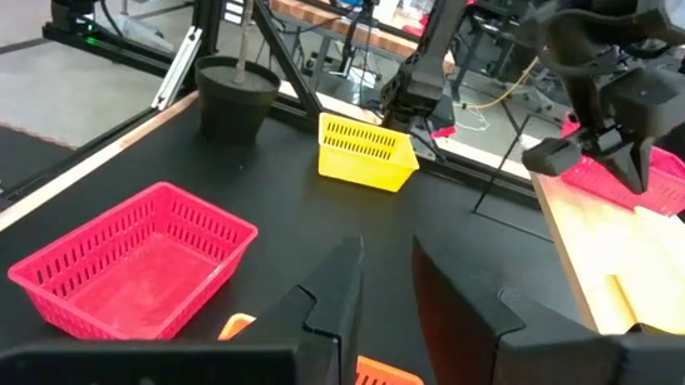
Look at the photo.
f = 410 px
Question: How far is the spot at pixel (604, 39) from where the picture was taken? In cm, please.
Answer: ~34.1 centimetres.

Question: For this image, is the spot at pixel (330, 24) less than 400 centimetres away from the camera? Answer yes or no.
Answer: Yes.

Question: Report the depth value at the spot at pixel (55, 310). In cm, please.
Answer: ~29.1 centimetres.

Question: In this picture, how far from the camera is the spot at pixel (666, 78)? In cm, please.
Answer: ~32.4 centimetres.

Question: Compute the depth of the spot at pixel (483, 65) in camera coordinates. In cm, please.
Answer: ~402.8 centimetres.

